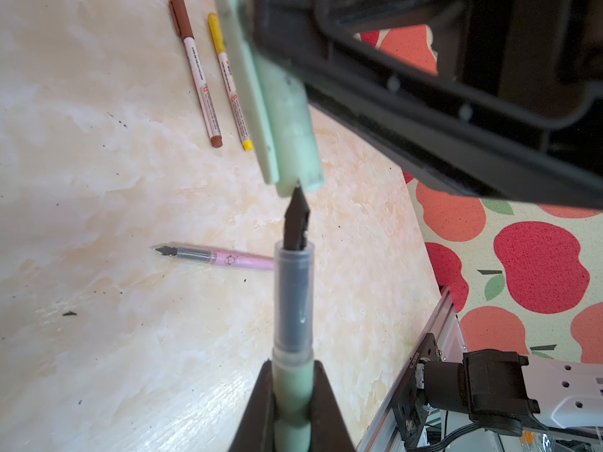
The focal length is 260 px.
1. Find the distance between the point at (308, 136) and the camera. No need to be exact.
Around 0.07m.
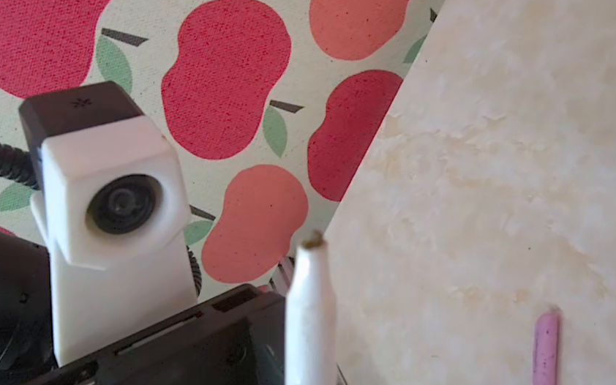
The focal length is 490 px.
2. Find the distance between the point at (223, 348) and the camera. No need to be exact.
Around 0.17m.
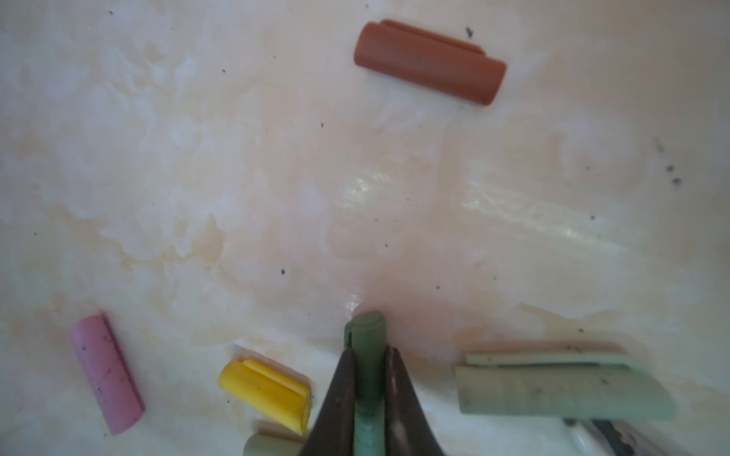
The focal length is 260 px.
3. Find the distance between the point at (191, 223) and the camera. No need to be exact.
Around 0.11m.
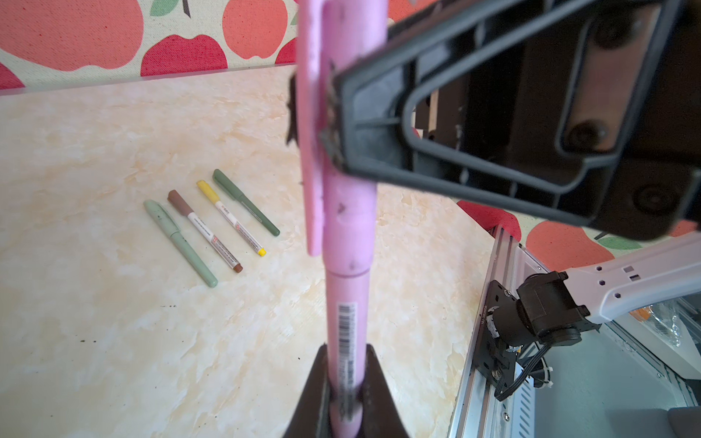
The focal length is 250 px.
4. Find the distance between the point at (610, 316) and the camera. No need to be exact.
Around 0.33m.
